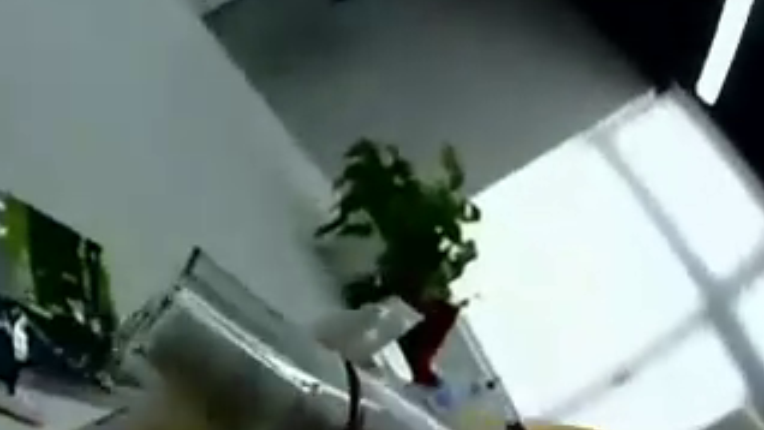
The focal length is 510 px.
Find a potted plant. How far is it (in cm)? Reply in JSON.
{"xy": [416, 217], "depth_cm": 100.3}
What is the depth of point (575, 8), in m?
2.903
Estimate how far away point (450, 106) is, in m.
2.842
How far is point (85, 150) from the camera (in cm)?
37.3
